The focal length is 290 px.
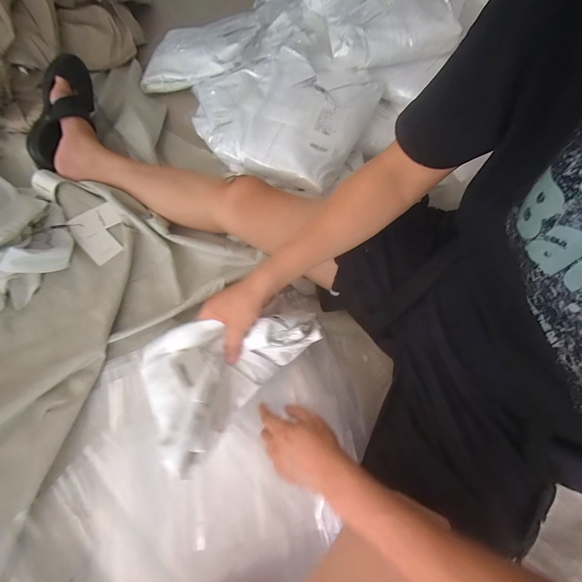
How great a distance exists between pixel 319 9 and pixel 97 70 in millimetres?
665

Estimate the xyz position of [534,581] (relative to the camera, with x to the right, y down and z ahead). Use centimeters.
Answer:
(20.7, 24.7, 24.4)

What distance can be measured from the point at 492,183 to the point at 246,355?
40.5 cm

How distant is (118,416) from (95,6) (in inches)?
41.93

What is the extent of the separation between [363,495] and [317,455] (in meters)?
0.071

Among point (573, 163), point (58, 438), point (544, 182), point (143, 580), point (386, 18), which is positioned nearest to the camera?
point (573, 163)

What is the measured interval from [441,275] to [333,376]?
0.852ft

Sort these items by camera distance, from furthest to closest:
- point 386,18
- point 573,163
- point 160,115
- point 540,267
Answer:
1. point 160,115
2. point 386,18
3. point 540,267
4. point 573,163

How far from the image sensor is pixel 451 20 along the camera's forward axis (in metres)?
0.607

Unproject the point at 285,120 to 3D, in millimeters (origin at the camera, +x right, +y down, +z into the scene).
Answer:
(-11, -366, 617)

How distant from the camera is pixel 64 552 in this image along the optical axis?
0.434 metres

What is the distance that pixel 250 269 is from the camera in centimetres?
55.0

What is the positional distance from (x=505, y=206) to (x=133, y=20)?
1124 millimetres

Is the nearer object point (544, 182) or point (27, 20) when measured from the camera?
point (544, 182)

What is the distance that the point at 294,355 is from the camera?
49.1cm

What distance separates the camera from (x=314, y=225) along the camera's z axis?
43.6 cm

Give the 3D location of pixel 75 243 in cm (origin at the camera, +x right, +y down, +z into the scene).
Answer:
(-48.0, -10.5, 63.9)

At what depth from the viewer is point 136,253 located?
648mm

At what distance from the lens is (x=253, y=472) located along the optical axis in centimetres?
48.5

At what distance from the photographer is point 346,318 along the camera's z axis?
0.595m

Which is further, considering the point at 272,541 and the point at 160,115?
the point at 160,115

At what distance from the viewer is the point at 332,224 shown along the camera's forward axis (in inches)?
16.96

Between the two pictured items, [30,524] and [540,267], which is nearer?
[540,267]
